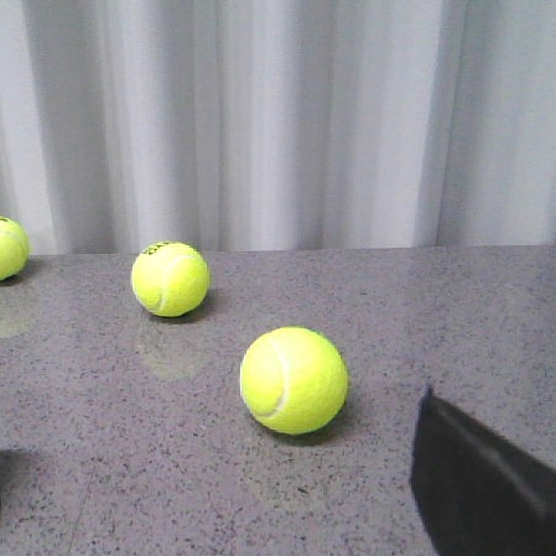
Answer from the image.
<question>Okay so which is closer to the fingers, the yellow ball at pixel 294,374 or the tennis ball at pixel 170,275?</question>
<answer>yellow ball</answer>
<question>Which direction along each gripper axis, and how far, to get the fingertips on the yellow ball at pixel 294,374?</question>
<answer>56 mm to the right, then 108 mm down, then 224 mm forward</answer>
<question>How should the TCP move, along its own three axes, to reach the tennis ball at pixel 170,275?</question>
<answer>25 mm to the left, then 103 mm down, then 385 mm forward</answer>
